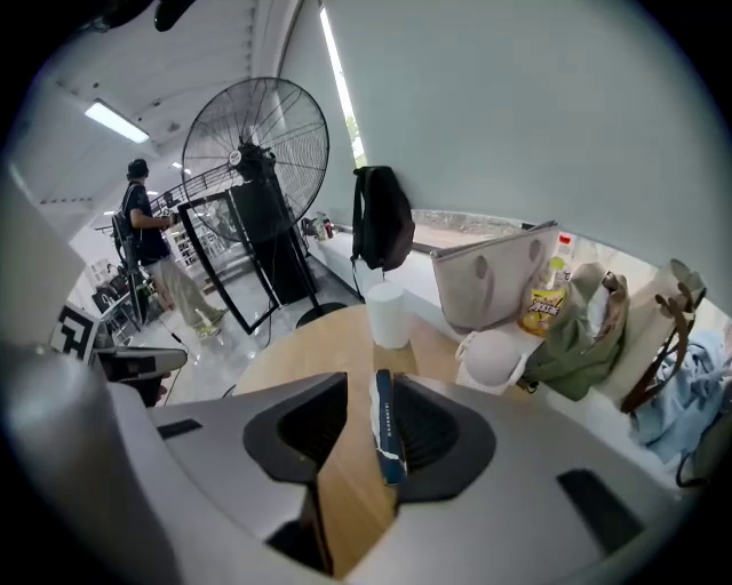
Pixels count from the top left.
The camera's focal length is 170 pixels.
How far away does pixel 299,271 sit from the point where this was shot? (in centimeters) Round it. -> 94 cm
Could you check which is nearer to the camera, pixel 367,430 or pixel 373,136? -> pixel 367,430
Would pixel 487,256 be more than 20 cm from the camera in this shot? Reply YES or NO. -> YES
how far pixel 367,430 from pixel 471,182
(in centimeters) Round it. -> 68 cm
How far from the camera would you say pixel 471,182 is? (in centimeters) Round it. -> 44 cm
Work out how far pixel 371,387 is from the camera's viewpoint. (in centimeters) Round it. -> 28 cm
